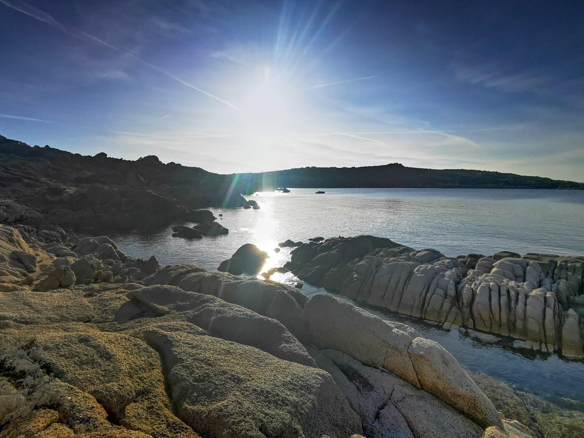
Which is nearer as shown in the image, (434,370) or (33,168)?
(434,370)

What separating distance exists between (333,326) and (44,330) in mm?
6303

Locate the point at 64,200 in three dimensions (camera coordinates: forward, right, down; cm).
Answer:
(4606, -3570, -295)

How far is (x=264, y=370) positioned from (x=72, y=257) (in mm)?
17616

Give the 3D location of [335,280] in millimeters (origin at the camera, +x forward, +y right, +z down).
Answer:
(21219, 3126, 4444)

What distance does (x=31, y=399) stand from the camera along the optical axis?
3568mm

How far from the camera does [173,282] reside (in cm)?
1134

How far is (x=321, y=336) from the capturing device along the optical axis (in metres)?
7.89

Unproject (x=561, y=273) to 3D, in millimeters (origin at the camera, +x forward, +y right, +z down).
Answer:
(16031, 14697, 2979)

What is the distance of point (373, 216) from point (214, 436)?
59.2m

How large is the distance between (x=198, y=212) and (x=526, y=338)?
170ft

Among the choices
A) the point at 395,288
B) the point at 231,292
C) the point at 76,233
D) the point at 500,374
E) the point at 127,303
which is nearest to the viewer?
the point at 127,303

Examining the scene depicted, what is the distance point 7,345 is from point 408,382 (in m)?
7.57

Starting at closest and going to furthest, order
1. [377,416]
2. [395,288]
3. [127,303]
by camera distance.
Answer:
1. [377,416]
2. [127,303]
3. [395,288]

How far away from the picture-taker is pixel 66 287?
10820mm

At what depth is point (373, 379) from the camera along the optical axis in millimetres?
6461

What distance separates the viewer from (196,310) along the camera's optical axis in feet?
23.9

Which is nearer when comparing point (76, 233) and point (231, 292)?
point (231, 292)

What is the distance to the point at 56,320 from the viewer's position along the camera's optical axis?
655cm

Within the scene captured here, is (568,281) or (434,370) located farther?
(568,281)

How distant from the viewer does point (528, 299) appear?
536 inches

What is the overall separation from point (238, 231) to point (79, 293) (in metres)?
39.0

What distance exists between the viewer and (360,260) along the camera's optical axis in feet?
73.0
